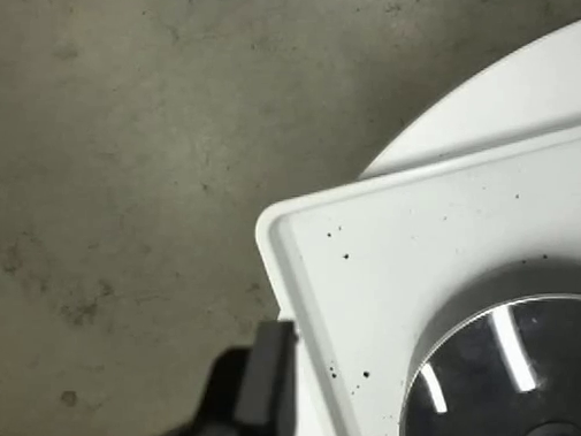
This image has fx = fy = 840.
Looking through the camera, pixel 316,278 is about 0.78 m away.
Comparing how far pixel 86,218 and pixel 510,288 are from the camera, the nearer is pixel 510,288.
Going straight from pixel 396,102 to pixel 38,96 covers 0.65 m.
